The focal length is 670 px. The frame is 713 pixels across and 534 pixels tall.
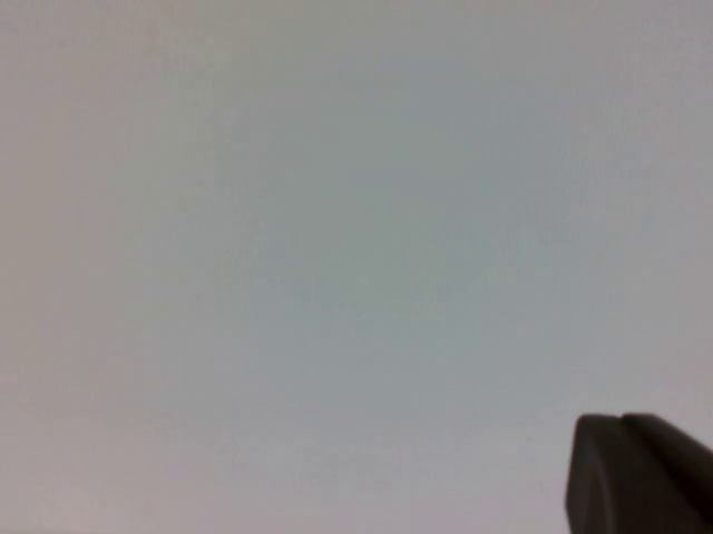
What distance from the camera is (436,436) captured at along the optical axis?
56.0 cm

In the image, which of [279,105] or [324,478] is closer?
[279,105]

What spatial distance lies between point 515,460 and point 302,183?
0.951ft

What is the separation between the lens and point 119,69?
46.8cm

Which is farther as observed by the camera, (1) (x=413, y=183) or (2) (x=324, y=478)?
(2) (x=324, y=478)

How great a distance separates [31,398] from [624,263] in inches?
19.39

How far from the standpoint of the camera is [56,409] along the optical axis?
23.15 inches

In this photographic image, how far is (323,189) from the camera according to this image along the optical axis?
1.554ft

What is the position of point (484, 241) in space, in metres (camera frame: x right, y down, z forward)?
(0.096, -0.023, 0.474)

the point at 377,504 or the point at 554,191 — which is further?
the point at 377,504

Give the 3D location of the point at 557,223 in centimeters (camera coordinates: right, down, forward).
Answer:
(14.4, -3.6, 46.3)

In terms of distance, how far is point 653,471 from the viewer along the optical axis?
0.092 meters

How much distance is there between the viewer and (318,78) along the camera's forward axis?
1.465ft

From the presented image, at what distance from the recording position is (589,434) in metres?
0.109

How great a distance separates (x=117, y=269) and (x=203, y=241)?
0.076m

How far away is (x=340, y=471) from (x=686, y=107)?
0.387 m

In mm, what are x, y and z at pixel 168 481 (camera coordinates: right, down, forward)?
(-158, 184, 601)

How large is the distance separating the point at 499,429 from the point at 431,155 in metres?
0.239

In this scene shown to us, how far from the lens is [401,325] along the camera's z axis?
0.515 m

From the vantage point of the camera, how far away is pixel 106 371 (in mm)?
567

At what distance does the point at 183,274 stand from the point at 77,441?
199mm
